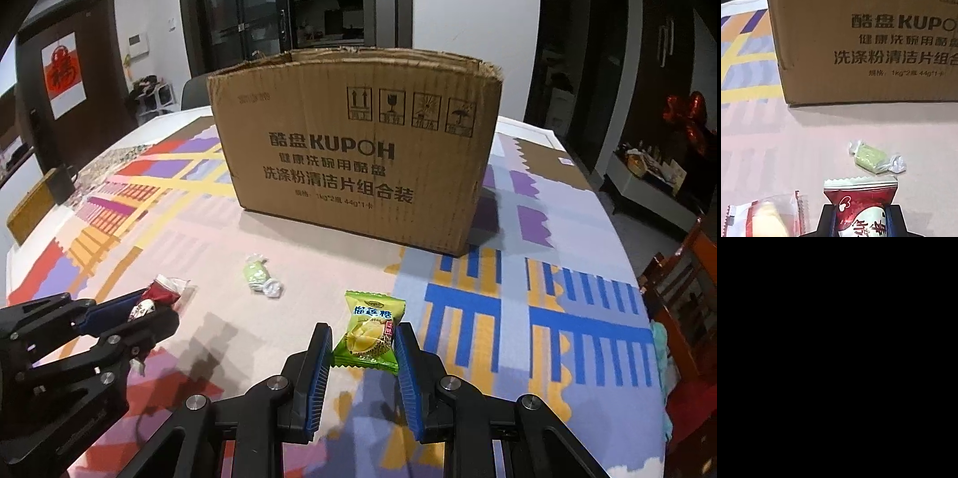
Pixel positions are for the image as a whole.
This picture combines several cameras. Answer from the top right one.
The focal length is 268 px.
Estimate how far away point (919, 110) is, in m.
0.261
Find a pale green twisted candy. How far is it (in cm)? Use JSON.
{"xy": [876, 157], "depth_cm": 20.8}
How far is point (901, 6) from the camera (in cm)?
18.9
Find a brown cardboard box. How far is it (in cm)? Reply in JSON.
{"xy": [899, 40], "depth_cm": 21.2}
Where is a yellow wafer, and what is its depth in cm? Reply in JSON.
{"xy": [765, 227], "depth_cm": 16.5}
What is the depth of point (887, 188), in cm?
11.9
